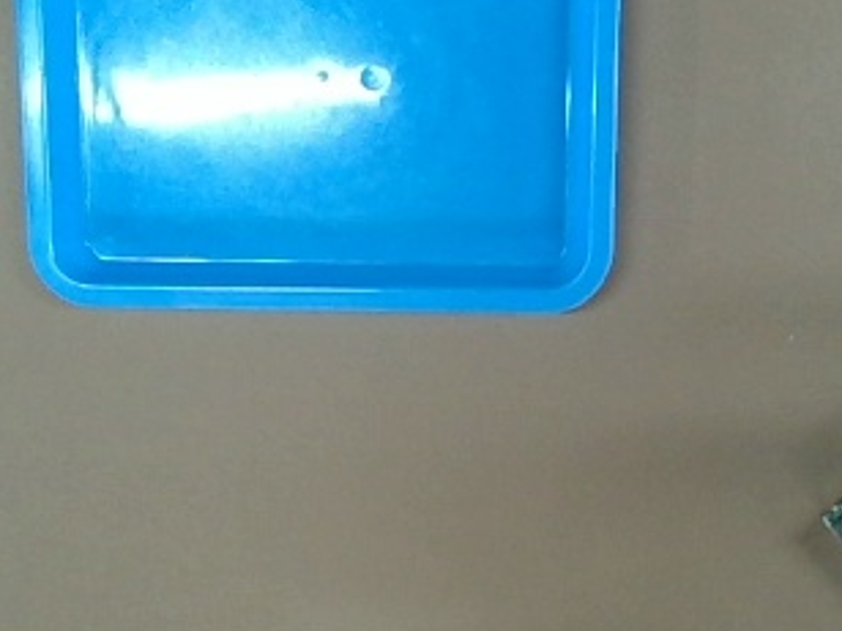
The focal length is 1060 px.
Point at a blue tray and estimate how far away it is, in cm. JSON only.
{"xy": [323, 45], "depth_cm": 61.0}
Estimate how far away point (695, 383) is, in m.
0.637
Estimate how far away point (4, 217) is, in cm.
62.8
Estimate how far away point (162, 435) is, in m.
0.647
